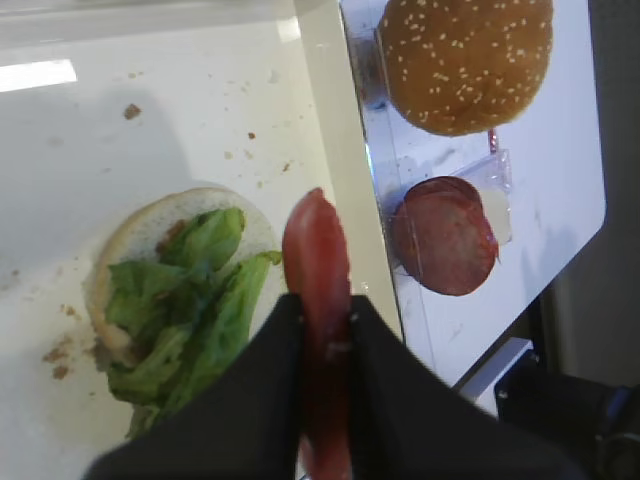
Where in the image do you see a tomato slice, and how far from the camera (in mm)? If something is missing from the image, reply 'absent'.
(314, 245), 110 millimetres

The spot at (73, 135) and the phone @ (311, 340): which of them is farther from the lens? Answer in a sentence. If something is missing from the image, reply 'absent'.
absent

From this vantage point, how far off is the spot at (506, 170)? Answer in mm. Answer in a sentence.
The depth is 426 millimetres.

